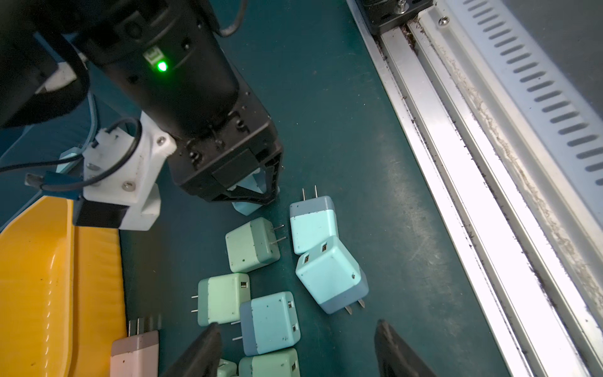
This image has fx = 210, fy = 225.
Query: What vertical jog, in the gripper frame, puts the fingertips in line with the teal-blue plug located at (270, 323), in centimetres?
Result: Move the gripper 7.5 centimetres down.
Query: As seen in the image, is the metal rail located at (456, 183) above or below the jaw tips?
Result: In the image, the metal rail located at (456, 183) is above the jaw tips.
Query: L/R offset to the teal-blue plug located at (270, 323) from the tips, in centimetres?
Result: Probably 2.3 centimetres to the left.
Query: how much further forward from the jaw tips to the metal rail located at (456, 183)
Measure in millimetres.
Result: Roughly 108 millimetres ahead of the tips.
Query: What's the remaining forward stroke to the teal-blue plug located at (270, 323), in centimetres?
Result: I'd say 5.0 centimetres.
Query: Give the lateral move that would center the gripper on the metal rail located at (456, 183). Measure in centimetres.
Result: From here, 13.9 centimetres to the right.
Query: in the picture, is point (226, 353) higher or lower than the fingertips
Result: In the picture, point (226, 353) appears lower than the fingertips.
